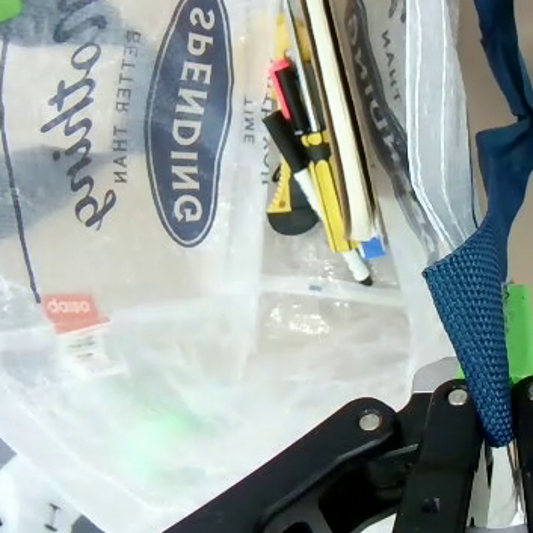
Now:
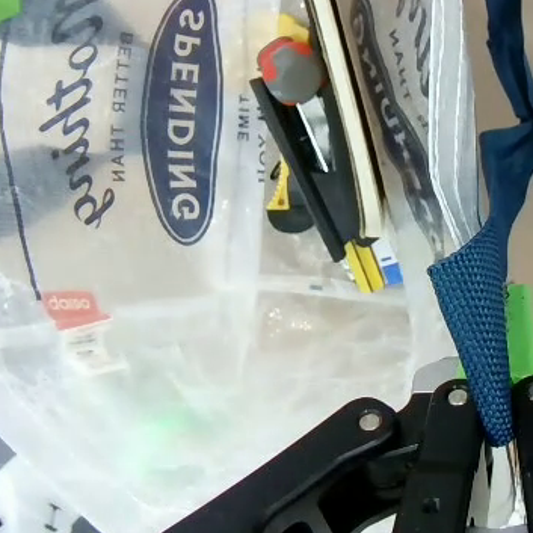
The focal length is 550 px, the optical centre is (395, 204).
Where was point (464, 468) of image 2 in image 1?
on the gripper
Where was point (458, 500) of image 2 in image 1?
on the gripper
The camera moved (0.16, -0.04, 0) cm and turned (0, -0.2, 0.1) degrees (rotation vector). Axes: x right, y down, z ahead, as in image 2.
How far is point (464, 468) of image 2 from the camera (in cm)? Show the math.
Same point in image 1: it moves with the camera, so can't triangulate
Depth by eye ~ 8.2 cm
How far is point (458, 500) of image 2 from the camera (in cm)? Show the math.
Same point in image 1: it moves with the camera, so can't triangulate
Depth by eye ~ 7.4 cm
